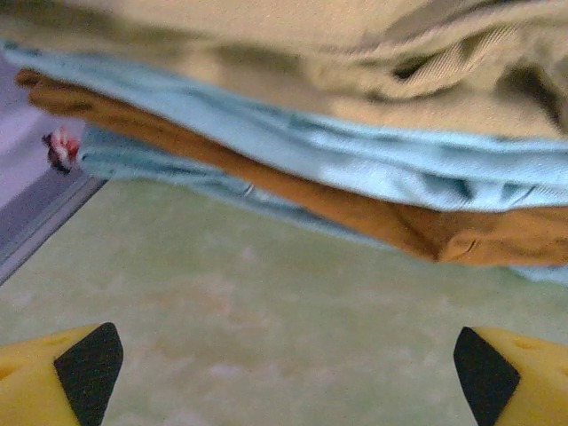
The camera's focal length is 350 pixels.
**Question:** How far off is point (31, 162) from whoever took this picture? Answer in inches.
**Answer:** Looks like 11.4 inches.

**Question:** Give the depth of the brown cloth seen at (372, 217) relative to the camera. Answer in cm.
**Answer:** Maybe 19.6 centimetres.

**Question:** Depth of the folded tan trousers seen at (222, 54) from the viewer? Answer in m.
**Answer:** It's about 0.153 metres away.

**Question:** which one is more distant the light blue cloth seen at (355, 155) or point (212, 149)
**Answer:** Point (212, 149), I'd say.

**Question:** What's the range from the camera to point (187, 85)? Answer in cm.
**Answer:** Looks like 17.1 centimetres.

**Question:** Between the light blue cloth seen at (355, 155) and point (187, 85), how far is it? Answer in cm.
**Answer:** About 8.9 centimetres.

